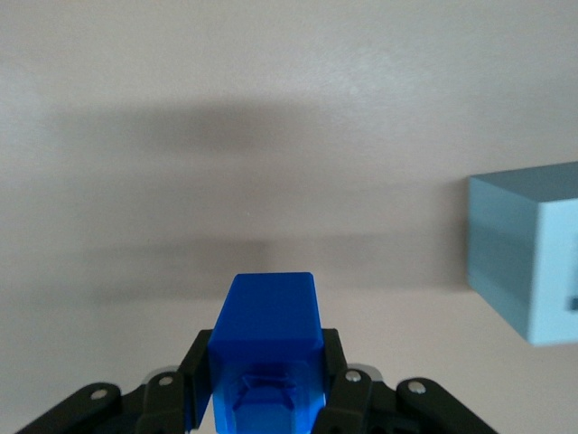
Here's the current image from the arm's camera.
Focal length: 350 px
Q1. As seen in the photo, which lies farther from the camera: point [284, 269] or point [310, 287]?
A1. point [284, 269]

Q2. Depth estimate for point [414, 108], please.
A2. 9.7 in

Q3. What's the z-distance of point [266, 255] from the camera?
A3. 11.0 in

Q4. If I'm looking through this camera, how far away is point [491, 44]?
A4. 9.3 in

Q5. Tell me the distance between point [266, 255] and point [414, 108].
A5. 6.2 in

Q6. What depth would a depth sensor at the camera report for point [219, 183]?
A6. 10.3 in

